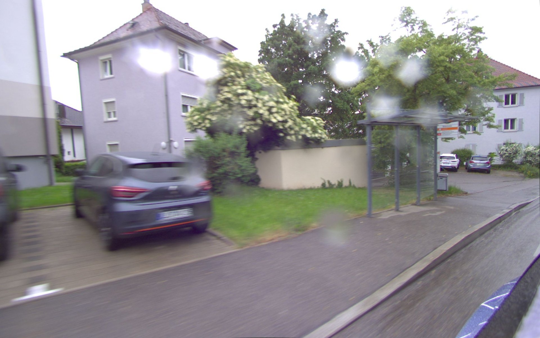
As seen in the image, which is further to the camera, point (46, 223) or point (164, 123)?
point (164, 123)

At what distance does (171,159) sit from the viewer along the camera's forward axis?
4.52 m

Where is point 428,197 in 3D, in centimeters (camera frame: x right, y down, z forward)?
(583, 108, 1005)

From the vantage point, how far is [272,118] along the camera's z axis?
9.17 metres

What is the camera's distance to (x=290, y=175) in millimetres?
10563

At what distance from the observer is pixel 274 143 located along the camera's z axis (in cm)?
1025

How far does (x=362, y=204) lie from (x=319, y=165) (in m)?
4.17

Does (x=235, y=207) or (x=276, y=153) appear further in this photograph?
(x=276, y=153)

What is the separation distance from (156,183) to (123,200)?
0.49 metres

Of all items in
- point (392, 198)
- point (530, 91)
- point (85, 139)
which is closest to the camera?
point (392, 198)

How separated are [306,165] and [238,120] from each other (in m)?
3.32

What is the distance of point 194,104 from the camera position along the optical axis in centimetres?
1022

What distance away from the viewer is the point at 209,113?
989 cm

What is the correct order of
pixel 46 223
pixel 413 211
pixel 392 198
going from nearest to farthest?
pixel 46 223
pixel 413 211
pixel 392 198

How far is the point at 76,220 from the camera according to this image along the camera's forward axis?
5860mm

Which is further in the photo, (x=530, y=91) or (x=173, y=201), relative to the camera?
(x=530, y=91)

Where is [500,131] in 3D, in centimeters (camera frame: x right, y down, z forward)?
(2729, -377, 3251)

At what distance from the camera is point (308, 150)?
1114 centimetres

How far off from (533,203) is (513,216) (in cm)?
382

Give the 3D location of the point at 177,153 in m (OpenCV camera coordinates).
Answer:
(-1.68, -0.23, 5.29)

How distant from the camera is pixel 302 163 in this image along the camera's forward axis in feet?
35.9

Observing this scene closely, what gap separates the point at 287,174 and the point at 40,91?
33.6ft

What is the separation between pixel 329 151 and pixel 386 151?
239 cm
